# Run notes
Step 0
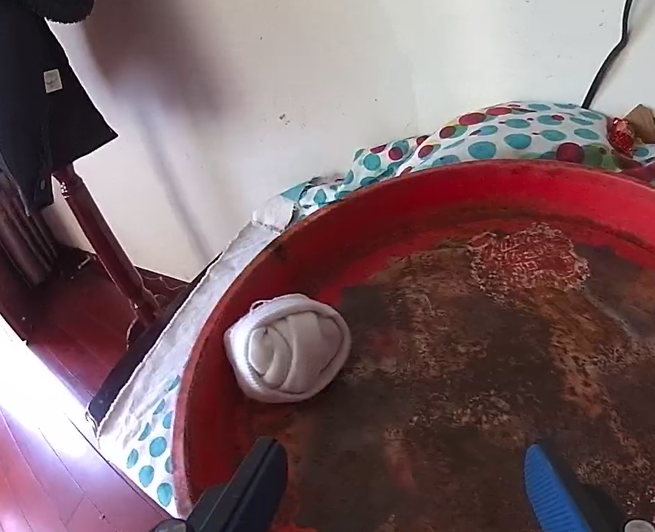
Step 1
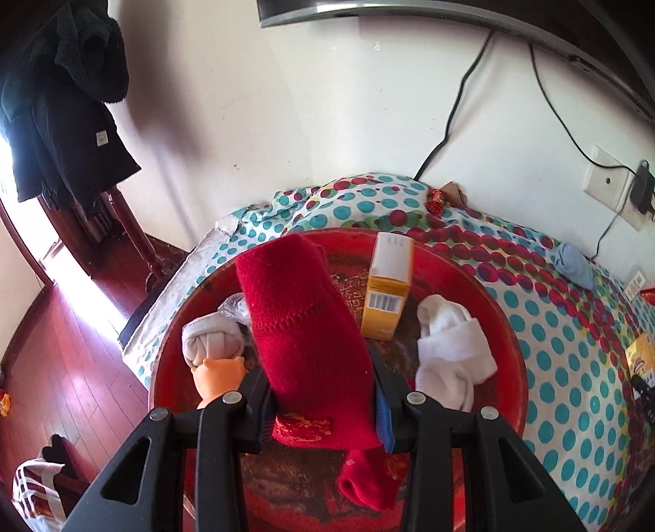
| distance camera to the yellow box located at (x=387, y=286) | 16.9cm |
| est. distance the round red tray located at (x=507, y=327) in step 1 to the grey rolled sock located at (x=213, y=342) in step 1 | 25.9cm |
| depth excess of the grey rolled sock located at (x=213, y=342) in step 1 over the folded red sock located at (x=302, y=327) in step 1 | 11.1cm |
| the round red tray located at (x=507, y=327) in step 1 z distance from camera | 17.9cm |
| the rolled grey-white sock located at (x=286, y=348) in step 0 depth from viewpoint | 19.0cm |
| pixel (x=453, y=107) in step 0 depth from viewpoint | 49.1cm |
